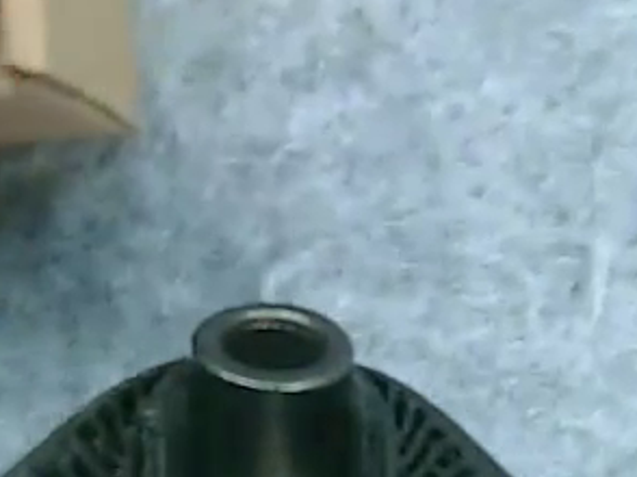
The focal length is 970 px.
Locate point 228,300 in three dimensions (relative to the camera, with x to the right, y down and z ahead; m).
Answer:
(-0.016, 0.011, 0.170)

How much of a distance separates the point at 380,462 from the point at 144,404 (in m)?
0.027

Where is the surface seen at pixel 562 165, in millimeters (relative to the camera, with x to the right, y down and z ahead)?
(42, -12, 166)

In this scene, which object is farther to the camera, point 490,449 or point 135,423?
point 490,449

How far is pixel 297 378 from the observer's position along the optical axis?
103 millimetres

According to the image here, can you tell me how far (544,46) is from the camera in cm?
16.7

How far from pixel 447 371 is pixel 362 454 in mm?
61

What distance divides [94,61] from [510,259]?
76 millimetres

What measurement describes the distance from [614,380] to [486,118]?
0.049 metres

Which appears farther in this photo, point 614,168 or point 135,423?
point 614,168

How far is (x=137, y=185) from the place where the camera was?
17.2cm

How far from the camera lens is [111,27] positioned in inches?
6.21

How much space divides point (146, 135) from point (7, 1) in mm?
51

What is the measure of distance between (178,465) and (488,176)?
3.20 inches

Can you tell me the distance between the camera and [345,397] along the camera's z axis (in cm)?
10.7

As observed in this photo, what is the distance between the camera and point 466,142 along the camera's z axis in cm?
16.8

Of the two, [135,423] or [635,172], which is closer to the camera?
[135,423]

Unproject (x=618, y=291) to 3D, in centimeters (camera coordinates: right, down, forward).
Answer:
(5.0, 0.9, 16.5)

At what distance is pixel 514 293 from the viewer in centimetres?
16.6

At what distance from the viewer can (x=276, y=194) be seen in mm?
170

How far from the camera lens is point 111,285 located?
172 mm
